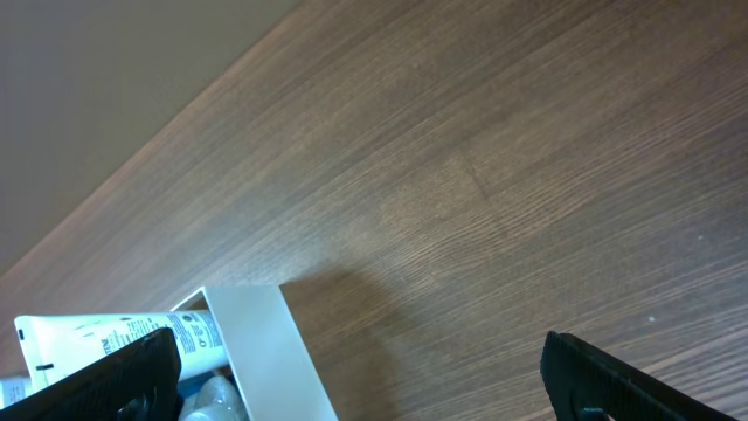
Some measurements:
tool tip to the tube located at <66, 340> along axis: 11.1 cm
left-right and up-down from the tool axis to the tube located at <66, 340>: left 19.6 cm, then down 10.6 cm
